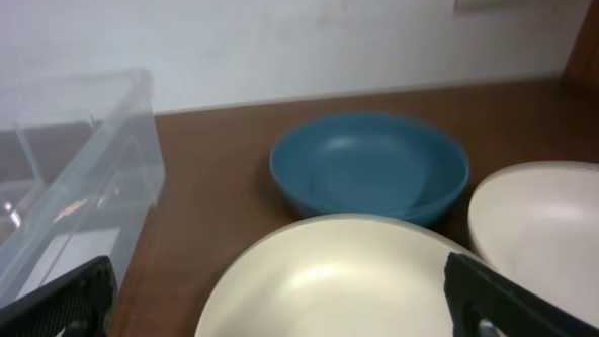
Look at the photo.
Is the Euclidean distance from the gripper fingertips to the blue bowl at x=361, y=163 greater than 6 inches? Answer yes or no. Yes
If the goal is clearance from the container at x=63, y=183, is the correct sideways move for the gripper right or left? Right
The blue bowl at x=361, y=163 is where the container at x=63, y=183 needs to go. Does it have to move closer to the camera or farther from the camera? Farther
